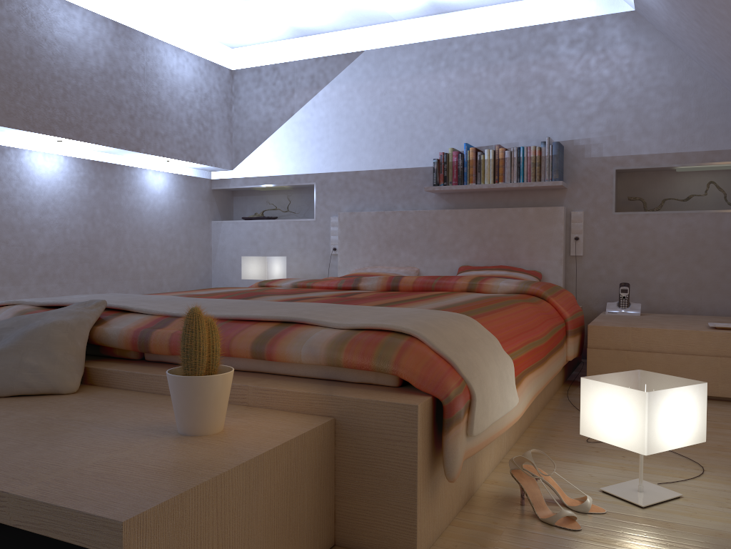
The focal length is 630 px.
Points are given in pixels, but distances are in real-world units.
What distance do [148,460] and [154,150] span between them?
12.2 feet

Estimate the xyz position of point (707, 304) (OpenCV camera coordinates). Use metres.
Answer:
(2.07, 0.18, 3.82)

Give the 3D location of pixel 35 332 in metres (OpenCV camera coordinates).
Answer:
(-0.92, 0.16, 1.77)

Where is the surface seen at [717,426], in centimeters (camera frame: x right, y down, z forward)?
(142, 61, 255)

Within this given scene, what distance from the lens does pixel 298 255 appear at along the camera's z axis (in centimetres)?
506

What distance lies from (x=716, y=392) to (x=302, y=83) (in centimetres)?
359

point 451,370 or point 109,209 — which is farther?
point 109,209

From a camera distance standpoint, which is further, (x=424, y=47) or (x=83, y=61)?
(x=424, y=47)

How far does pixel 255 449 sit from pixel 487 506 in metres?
0.79

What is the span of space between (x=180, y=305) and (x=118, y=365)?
0.36m

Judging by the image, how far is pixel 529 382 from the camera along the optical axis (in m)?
2.21

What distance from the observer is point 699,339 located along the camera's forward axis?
301 cm

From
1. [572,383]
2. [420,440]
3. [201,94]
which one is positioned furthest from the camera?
[201,94]

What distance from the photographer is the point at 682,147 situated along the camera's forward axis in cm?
386

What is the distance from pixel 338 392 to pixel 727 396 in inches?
90.2

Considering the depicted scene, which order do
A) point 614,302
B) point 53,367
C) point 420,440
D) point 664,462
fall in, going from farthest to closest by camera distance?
point 614,302 > point 664,462 > point 53,367 > point 420,440

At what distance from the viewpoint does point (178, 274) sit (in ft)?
16.6

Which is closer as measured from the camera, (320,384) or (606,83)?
(320,384)

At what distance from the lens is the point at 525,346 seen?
2.22m

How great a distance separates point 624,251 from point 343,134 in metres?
2.21

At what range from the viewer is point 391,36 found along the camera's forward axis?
15.3 feet

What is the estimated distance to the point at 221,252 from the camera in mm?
5390

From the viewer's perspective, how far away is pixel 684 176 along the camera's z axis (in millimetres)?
4122
